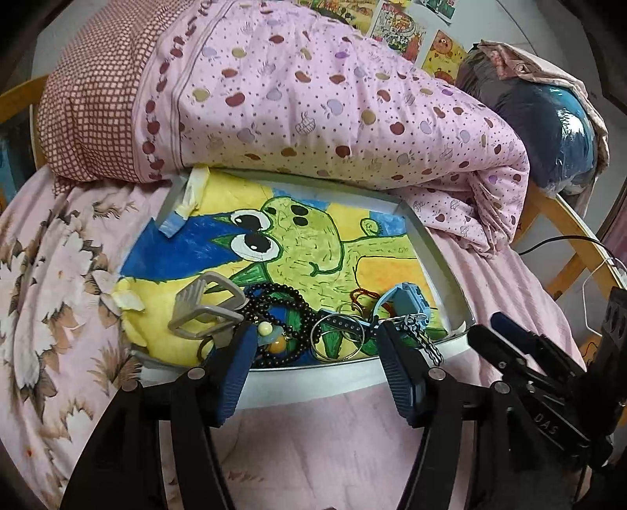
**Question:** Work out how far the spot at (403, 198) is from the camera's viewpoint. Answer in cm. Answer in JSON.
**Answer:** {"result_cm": 39.5}

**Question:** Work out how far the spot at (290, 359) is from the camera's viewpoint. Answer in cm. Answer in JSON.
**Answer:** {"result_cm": 18.4}

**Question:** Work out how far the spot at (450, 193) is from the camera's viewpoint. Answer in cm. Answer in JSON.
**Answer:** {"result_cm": 40.9}

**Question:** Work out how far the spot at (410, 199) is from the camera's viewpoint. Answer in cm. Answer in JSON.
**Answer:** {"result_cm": 39.8}

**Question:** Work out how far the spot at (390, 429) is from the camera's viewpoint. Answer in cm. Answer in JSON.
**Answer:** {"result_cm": 16.2}

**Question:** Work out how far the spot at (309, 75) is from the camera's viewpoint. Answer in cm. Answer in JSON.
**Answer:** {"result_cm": 21.0}

